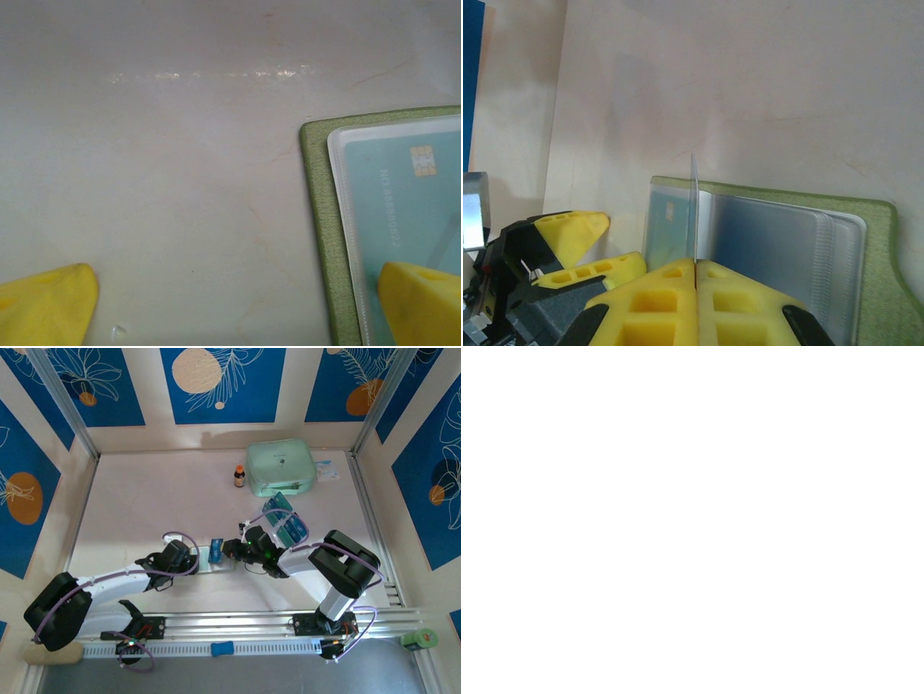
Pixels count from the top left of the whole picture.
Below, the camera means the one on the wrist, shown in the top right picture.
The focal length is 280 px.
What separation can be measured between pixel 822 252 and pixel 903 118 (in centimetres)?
5.3

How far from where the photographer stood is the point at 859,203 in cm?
9.6

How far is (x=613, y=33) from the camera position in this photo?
0.318 metres

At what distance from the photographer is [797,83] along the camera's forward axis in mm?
121

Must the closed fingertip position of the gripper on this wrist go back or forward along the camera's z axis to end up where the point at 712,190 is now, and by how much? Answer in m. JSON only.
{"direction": "forward", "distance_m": 0.063}

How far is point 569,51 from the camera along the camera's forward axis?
499 millimetres

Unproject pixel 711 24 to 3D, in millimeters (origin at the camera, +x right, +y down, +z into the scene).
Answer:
(12, -92, 174)

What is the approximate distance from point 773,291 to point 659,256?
132mm

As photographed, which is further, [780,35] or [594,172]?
[594,172]

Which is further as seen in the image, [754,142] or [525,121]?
[525,121]

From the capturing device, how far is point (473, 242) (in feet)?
0.543

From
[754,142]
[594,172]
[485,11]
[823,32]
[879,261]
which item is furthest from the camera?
[485,11]

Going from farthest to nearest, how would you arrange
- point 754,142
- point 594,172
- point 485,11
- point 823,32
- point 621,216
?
point 485,11 > point 594,172 > point 621,216 > point 754,142 > point 823,32

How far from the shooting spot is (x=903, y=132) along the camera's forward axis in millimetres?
88

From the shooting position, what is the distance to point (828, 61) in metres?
0.110

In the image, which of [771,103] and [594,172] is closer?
[771,103]

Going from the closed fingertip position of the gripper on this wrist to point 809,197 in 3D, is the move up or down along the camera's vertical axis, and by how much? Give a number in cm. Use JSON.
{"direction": "up", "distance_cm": 2.4}

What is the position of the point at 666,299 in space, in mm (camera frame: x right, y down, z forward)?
(-7, 33, 73)

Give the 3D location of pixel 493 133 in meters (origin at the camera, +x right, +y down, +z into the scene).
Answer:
(-0.381, -0.075, 0.538)

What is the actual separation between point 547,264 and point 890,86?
27.0cm

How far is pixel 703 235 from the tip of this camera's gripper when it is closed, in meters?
0.065

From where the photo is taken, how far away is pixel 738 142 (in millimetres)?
146

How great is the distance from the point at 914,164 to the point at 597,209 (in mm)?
281

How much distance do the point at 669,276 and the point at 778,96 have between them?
92 mm

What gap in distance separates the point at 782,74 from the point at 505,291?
0.220 meters

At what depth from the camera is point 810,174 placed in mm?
112

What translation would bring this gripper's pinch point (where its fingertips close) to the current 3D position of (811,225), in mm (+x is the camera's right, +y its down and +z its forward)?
(44, -14, 15)
